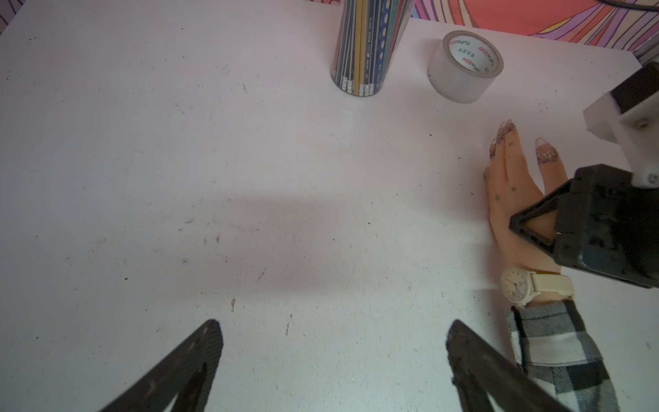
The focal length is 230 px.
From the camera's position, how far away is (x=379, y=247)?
0.26 metres

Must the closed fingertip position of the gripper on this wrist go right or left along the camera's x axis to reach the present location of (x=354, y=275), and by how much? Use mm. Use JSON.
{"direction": "right", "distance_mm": 26}

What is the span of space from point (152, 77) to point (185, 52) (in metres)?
0.06

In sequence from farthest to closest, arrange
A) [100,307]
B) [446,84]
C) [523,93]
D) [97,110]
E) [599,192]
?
[523,93] → [446,84] → [97,110] → [100,307] → [599,192]

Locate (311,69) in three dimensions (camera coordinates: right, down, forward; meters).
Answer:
(-0.027, -0.187, 0.346)

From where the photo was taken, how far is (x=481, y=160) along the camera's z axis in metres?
0.33

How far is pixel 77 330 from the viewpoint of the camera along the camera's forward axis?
195 millimetres

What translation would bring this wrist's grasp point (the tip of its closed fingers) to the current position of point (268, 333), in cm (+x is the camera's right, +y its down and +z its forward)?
(-5.7, 6.3, 11.9)

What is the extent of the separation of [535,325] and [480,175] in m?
0.18

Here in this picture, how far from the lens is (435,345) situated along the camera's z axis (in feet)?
0.76

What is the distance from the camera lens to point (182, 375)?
2.84 inches

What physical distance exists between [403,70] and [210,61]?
0.29 m

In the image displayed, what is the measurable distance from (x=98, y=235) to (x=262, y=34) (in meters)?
0.33

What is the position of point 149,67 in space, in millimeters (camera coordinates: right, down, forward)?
(-240, -168, 306)

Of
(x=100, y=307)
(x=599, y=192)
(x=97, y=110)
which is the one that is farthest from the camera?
(x=97, y=110)

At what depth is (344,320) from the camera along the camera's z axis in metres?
0.23

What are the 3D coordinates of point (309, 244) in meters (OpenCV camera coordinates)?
(-0.021, 0.042, 0.249)

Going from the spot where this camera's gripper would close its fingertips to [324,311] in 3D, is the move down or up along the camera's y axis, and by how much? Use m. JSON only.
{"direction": "down", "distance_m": 0.050}

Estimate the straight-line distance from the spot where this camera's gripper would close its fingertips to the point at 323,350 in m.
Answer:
0.14

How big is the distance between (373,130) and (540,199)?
7.78 inches

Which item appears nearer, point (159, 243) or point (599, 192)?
point (599, 192)

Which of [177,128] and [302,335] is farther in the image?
[177,128]

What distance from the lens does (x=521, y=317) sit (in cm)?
21.6

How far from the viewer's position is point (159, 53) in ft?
1.04

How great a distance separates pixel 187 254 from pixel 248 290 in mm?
69

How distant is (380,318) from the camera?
232 millimetres
